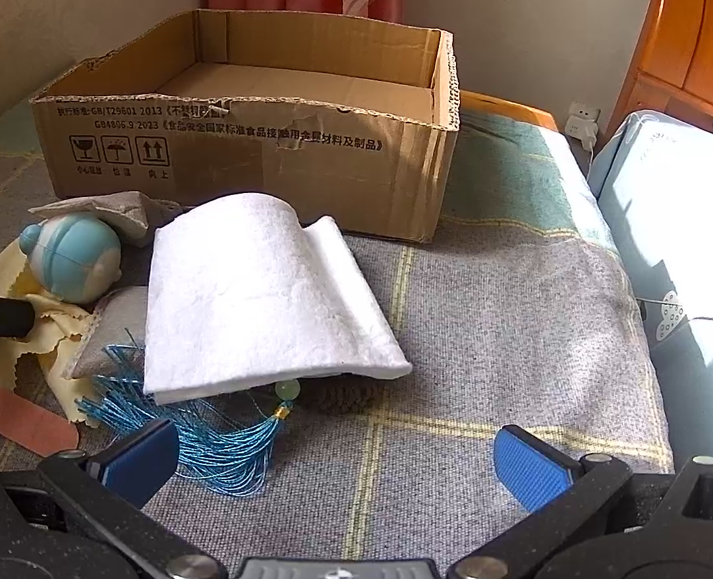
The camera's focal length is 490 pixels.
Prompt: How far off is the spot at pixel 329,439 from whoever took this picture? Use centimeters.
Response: approx. 19.5 cm

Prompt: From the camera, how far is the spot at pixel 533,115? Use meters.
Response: approx. 0.473 m

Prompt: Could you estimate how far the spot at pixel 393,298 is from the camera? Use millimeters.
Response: approx. 259 mm

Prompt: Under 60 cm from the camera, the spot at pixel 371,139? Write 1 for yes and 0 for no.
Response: 1

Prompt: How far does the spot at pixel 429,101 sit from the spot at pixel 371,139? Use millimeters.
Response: approx. 215 mm

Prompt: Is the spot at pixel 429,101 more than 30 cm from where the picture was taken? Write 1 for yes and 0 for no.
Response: 1

